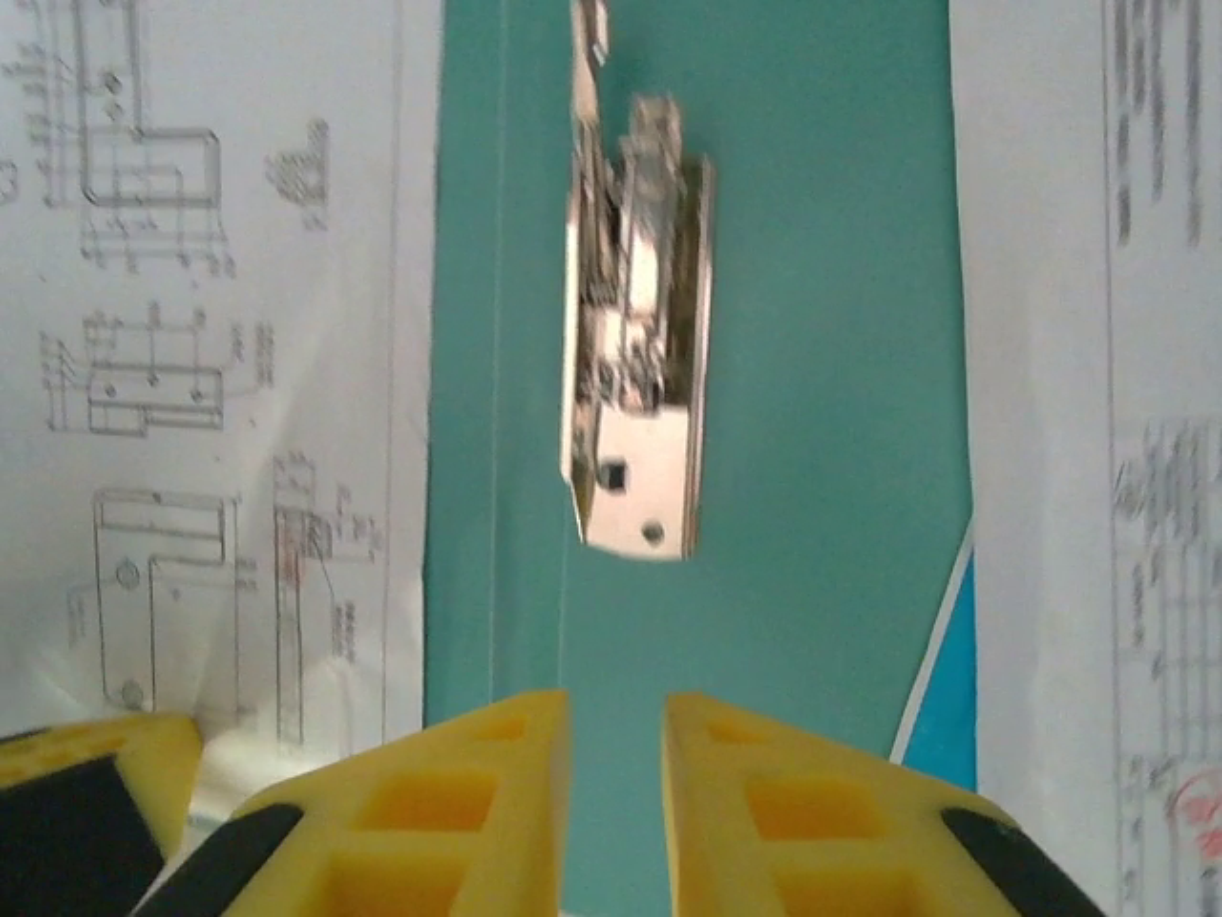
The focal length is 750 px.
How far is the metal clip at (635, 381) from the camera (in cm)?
18.0
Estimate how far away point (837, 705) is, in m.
0.186
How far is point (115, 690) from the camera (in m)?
0.239
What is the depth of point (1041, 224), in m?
0.166
